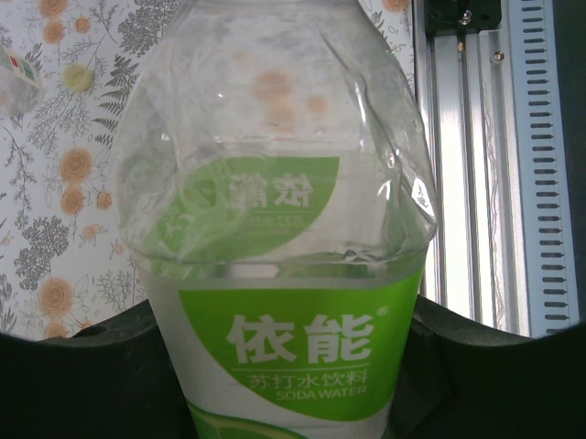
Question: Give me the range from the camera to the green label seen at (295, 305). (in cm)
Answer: ~6.3 cm

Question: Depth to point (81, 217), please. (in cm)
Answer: ~39.3 cm

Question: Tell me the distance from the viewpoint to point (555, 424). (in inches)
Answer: ~1.7 in

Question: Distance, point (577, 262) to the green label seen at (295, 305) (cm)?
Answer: ~36.1 cm

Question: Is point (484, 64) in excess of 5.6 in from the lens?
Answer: yes

